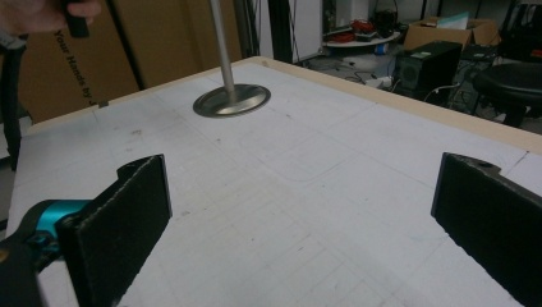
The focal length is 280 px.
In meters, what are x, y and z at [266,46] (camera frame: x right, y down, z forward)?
(-0.025, -0.662, 1.728)

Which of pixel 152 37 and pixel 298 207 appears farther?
pixel 152 37

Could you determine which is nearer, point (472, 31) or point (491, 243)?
point (491, 243)

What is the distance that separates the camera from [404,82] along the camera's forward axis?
1.547 metres

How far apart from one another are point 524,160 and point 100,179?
499mm

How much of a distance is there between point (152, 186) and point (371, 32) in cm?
330.7

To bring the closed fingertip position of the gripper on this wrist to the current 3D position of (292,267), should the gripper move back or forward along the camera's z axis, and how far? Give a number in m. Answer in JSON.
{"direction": "forward", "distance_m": 0.110}

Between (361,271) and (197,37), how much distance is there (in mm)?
1659

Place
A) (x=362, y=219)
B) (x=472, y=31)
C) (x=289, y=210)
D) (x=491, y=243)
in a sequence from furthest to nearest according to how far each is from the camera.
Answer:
(x=472, y=31) > (x=289, y=210) > (x=362, y=219) > (x=491, y=243)

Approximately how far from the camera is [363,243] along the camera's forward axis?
0.765 feet

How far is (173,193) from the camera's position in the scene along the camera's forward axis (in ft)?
1.045

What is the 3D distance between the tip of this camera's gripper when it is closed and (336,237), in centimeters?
15.4

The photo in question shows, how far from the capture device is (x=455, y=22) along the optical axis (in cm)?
229.7

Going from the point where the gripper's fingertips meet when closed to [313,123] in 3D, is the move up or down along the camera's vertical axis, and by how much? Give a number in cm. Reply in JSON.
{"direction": "up", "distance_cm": 5.1}

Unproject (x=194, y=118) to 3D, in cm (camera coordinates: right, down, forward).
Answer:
(-13.1, -6.0, 48.0)

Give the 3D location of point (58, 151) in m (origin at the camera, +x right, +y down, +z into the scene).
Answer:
(-0.337, -0.002, 0.438)

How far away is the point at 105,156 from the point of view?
1.337 ft

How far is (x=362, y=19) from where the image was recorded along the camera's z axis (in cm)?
304.7

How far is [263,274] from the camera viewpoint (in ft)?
0.724

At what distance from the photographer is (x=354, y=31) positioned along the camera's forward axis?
9.780 ft

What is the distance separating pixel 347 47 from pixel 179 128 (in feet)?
9.662

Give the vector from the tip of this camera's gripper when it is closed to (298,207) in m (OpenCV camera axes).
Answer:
(0.019, 0.048, 0.164)

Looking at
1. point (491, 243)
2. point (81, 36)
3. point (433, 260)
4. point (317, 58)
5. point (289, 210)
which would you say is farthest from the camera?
point (317, 58)

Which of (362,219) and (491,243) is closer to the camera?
(491,243)

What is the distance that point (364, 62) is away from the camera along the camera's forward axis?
2.664 m

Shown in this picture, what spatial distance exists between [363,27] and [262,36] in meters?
1.729

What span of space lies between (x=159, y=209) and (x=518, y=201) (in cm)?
9.1
